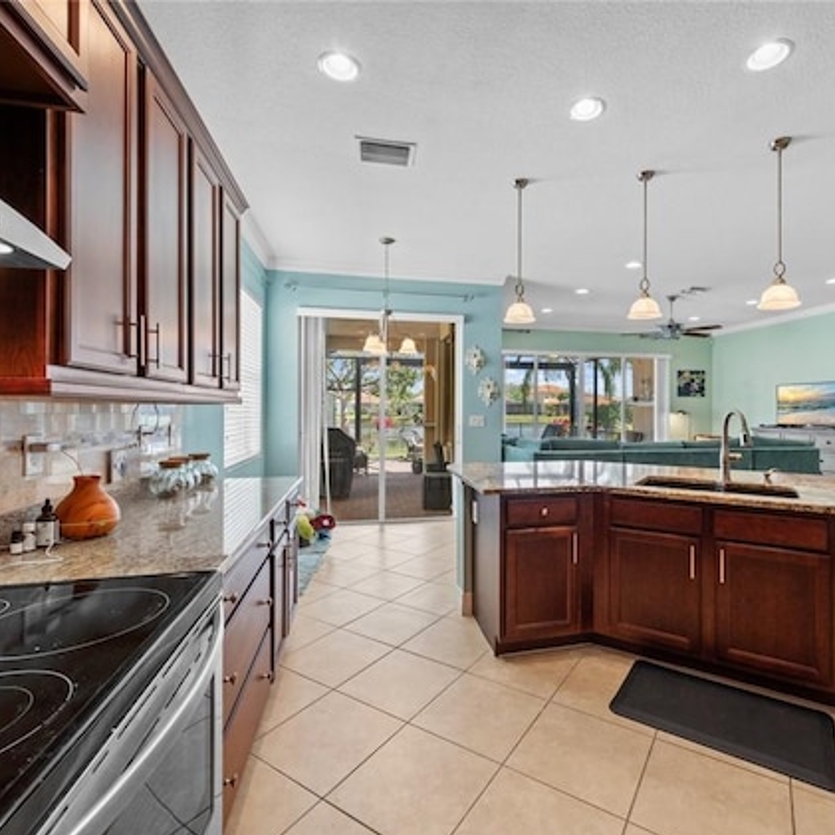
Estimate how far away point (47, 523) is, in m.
1.530
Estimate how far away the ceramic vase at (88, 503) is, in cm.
164.0
